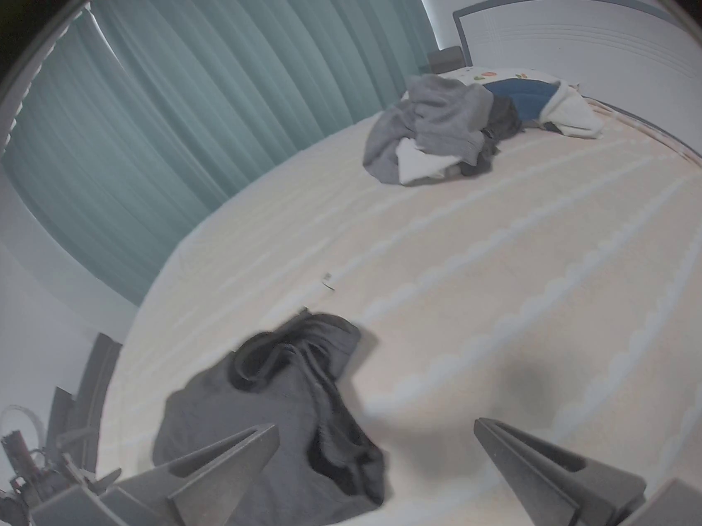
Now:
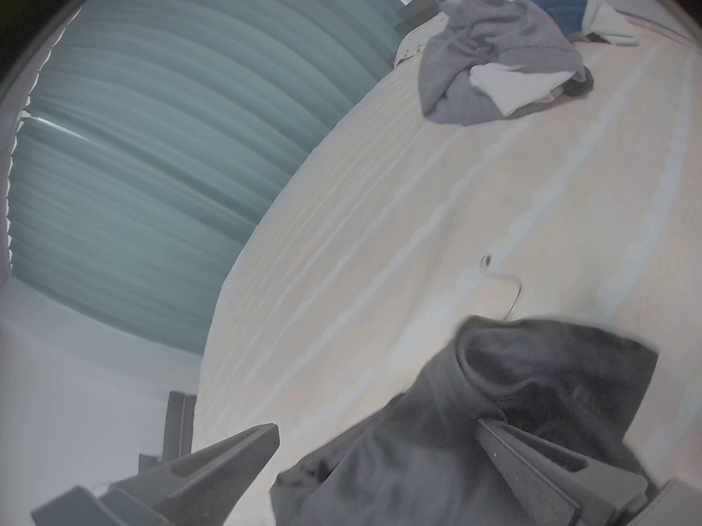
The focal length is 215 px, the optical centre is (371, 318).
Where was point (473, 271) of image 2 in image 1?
[317, 281]
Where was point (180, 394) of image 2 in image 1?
[108, 338]
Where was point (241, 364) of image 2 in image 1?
[173, 315]
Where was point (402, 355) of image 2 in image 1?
[266, 320]
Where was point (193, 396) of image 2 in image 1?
[119, 343]
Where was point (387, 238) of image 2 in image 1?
[293, 249]
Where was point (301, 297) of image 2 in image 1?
[232, 273]
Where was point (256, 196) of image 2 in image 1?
[238, 172]
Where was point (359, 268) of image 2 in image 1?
[271, 264]
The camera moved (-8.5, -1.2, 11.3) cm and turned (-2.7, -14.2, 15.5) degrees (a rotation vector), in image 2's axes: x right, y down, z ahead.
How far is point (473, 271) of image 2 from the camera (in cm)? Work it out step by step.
In image 1: (317, 281)
Lens distortion: too large to triangulate
Estimated depth ≈ 14.3 cm
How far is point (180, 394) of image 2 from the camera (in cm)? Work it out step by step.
In image 1: (108, 338)
Lens distortion: too large to triangulate
Estimated depth ≈ 159.9 cm
